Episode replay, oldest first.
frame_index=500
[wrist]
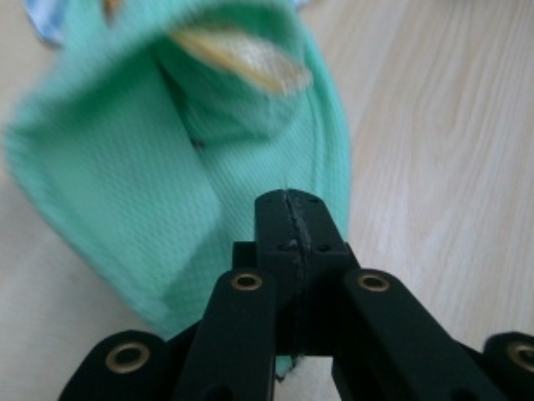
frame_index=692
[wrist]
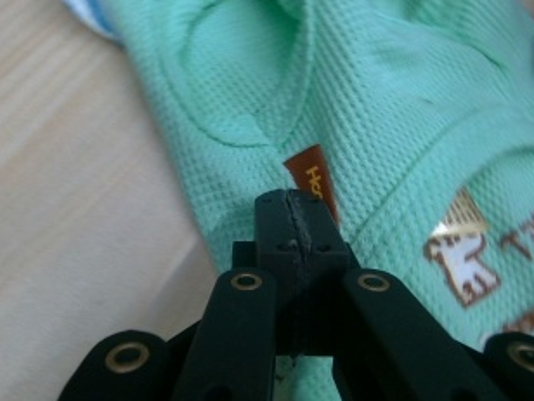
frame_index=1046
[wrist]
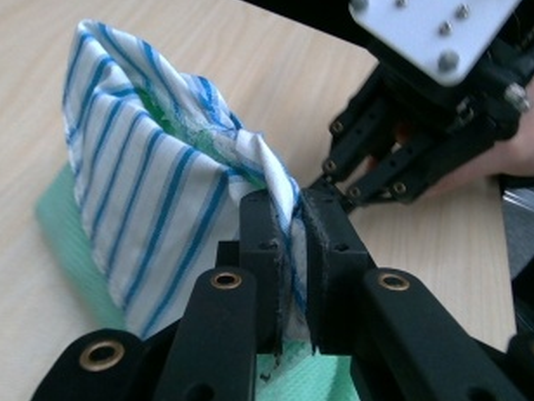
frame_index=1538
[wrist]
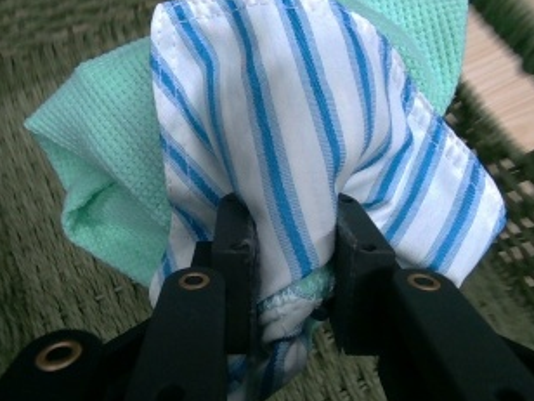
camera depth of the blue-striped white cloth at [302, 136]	8.3 cm
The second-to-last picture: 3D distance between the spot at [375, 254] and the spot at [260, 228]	16.7 cm
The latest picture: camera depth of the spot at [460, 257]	10.0 cm
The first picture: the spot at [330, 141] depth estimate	13.6 cm
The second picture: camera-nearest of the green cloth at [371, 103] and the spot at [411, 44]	The green cloth at [371, 103]
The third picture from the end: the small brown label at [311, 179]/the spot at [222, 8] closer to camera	The small brown label at [311, 179]
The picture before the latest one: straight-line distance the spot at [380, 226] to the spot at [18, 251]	21.1 cm
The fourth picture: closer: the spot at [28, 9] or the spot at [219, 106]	The spot at [219, 106]
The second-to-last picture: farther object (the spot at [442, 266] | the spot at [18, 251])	The spot at [442, 266]
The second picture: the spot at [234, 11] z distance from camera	12.3 cm
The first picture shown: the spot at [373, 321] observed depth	6.1 cm
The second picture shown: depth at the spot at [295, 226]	8.5 cm
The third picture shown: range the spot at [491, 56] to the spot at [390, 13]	4.1 cm
